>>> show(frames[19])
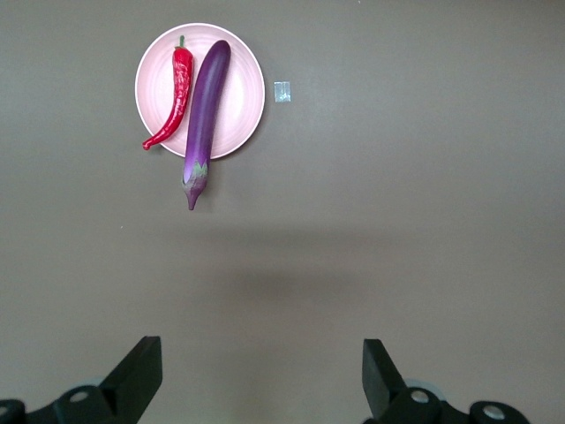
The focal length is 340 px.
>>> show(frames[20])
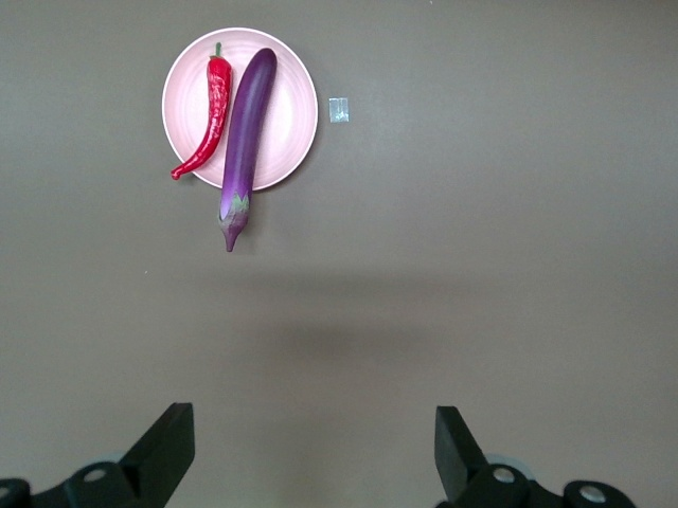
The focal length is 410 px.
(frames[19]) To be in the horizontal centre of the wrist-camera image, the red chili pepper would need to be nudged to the right.
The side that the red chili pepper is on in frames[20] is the left.
